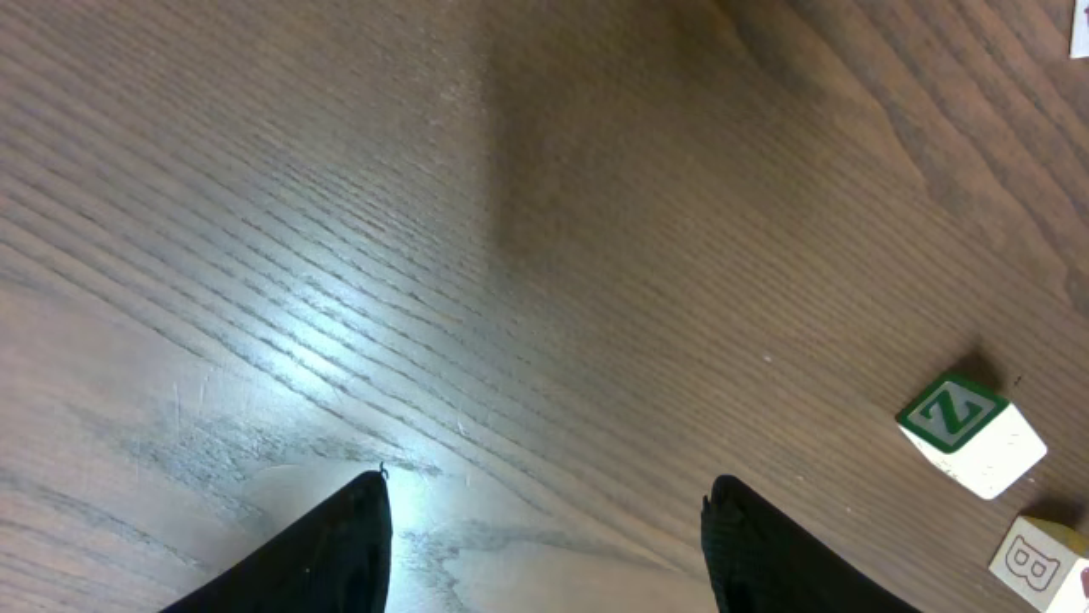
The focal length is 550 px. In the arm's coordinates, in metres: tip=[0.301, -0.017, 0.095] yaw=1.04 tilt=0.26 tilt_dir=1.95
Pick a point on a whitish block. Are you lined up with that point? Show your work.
Whitish block: pixel (970, 431)
Going straight down, the gripper lands at: (498, 329)
Gap right in the image: about 0.173 m
Gap up in the image: about -0.038 m
Image right, in the arm's axes = (cos(yaw), sin(yaw)) = (cos(1.04), sin(1.04)) = (0.506, 0.862)
Image up, in the arm's axes = (-sin(yaw), cos(yaw)) = (-0.862, 0.506)
Move = gap right * image right + gap up * image up = 0.173 * (0.506, 0.862) + (-0.038) * (-0.862, 0.506) = (0.120, 0.130) m
Target = tip + move = (0.301, -0.017) + (0.120, 0.130) = (0.421, 0.113) m
Length of the move = sqrt(0.120^2 + 0.130^2) = 0.177 m
Lined up (within 0.02 m)? 0.177 >= 0.02, so no
